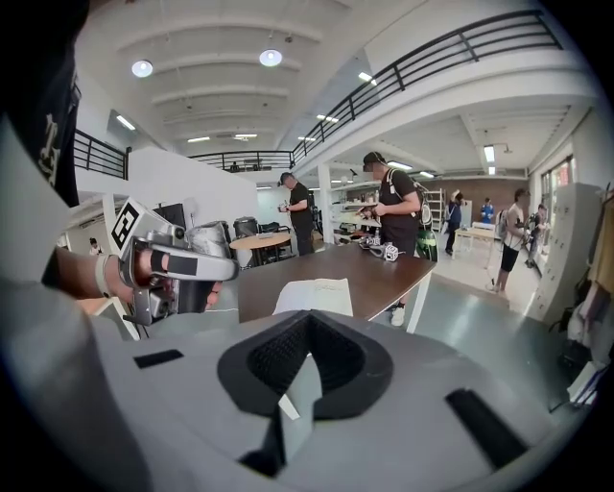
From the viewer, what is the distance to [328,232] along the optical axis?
433.6cm

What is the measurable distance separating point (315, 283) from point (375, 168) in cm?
111.0

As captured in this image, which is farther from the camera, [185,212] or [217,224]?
[185,212]

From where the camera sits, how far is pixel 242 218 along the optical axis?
135.15 inches

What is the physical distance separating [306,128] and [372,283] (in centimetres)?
827.2

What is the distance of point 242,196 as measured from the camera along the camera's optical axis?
3939 millimetres

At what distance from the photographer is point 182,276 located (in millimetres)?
129

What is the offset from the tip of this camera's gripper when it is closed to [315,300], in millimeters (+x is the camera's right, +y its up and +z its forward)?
(32, -195, 476)

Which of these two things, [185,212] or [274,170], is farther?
[274,170]

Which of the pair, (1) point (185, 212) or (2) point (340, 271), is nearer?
(2) point (340, 271)

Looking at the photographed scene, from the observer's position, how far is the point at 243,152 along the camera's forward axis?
4.901 metres

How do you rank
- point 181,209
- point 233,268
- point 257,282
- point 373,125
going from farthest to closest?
point 181,209 → point 373,125 → point 257,282 → point 233,268

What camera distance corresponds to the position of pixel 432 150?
273.0 centimetres

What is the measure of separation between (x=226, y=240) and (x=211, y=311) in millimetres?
1959

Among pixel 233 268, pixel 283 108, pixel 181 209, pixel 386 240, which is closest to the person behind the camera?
pixel 233 268

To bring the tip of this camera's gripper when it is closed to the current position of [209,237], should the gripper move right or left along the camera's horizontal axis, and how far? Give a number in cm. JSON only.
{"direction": "left", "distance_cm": 188.5}

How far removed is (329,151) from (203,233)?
3.412 meters

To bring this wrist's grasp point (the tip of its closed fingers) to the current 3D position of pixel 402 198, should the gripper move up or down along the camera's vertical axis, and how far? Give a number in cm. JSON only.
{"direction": "up", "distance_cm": 39.2}

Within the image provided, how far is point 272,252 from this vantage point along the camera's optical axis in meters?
2.957

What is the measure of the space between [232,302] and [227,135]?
27.311 ft

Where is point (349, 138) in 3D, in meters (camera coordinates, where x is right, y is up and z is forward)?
(0.839, 2.118, 2.573)

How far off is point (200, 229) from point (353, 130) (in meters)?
3.485

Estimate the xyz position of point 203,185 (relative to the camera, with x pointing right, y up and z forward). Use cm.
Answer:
(-293.5, 154.4, 337.3)

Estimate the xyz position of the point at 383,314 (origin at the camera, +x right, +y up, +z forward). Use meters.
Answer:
(0.817, -0.809, 1.394)

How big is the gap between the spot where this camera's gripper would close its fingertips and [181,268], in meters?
0.138

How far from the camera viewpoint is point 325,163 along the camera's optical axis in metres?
3.816

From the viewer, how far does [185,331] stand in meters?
1.250
